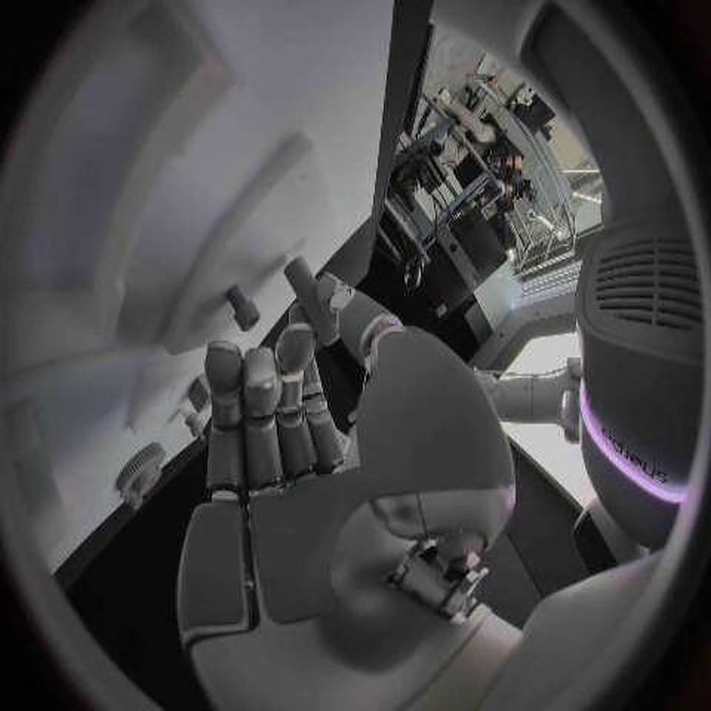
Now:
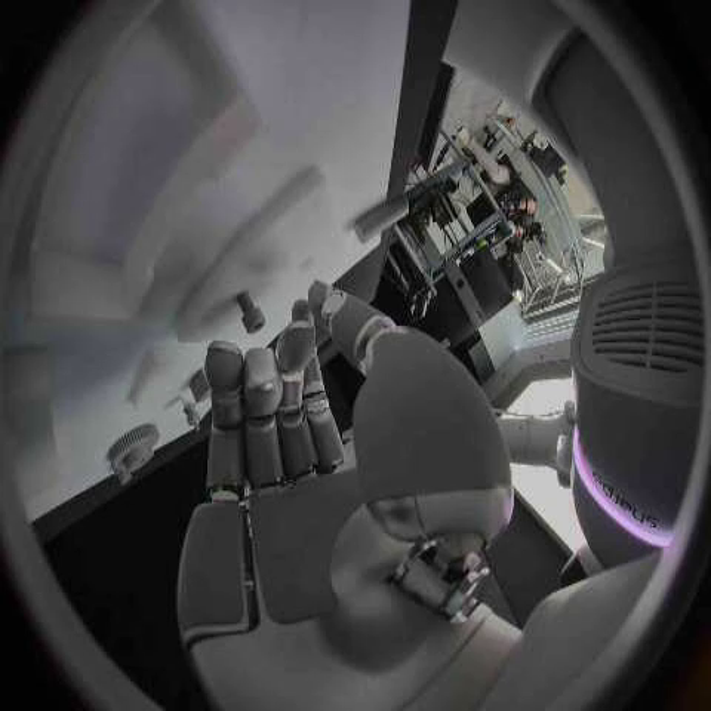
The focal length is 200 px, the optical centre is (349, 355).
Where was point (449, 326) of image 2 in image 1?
[445, 291]
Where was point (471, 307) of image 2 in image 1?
[466, 270]
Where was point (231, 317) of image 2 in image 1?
[222, 317]
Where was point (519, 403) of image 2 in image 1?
[519, 362]
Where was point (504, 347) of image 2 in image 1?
[500, 307]
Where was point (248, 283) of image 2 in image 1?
[236, 277]
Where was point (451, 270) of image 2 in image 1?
[442, 235]
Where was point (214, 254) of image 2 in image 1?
[194, 251]
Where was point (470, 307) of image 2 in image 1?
[464, 270]
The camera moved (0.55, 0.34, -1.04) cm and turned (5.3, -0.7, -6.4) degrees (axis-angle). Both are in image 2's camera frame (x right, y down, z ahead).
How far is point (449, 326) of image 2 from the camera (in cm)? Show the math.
Same point in image 1: (445, 291)
Lens distortion: too large to triangulate
Depth ≈ 103.8 cm
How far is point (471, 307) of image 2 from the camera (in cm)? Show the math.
Same point in image 1: (466, 270)
Lens distortion: too large to triangulate
Depth ≈ 94.0 cm
